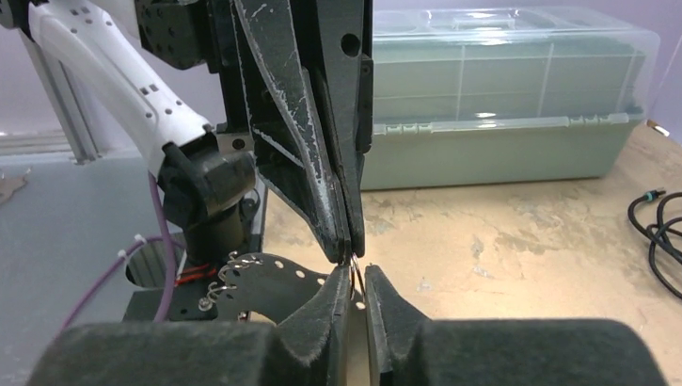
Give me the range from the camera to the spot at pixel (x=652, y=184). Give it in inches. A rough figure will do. 23 inches.
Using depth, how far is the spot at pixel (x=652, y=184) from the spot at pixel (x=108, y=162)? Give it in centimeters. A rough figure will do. About 84 centimeters, straight-line.
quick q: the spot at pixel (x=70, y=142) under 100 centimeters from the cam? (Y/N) Y
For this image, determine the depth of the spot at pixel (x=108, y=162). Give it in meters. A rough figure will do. 0.68 meters, roughly.
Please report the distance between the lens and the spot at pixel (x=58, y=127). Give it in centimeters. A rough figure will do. I'd estimate 80 centimeters.
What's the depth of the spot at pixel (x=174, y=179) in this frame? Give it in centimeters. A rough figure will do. The camera is 39 centimeters from the spot at pixel (x=174, y=179).
